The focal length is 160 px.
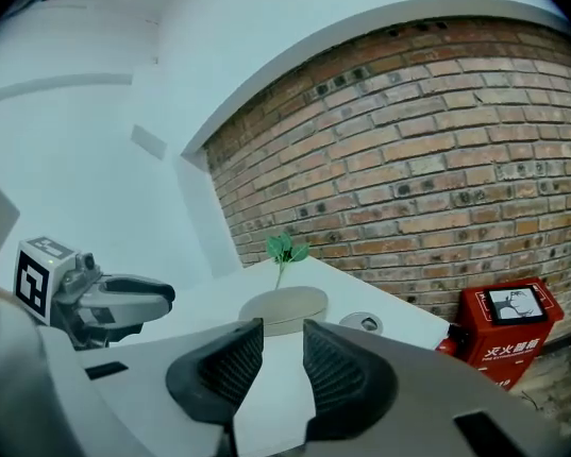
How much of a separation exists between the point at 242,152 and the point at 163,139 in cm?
52.1

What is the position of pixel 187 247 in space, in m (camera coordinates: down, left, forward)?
(0.094, 0.523, 0.773)

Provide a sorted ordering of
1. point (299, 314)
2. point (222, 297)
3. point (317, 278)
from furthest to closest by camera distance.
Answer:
1. point (222, 297)
2. point (317, 278)
3. point (299, 314)

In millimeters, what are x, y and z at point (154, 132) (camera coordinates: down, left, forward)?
(-574, 750, 703)

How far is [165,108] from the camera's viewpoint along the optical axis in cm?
71.4

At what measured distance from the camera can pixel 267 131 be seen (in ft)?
2.080

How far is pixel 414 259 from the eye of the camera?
1.535ft

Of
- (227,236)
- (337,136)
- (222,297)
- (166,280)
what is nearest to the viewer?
(222,297)

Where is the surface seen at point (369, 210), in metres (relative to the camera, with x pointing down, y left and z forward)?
(-0.063, -0.288, 0.517)

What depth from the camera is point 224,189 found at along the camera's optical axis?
864mm

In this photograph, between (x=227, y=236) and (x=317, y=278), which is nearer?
(x=317, y=278)

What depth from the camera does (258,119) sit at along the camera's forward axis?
0.637 m

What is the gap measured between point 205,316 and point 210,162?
33.40 inches

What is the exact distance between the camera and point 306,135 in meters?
0.558

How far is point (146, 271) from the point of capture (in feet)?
2.037

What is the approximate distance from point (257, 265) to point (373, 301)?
0.481 metres

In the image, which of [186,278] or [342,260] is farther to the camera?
[186,278]

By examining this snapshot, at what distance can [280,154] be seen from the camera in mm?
635

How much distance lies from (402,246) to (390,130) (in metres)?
0.379

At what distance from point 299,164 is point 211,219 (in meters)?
0.589

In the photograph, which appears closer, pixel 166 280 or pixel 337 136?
pixel 337 136

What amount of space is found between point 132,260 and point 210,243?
41.7 cm

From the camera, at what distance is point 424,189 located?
406 mm
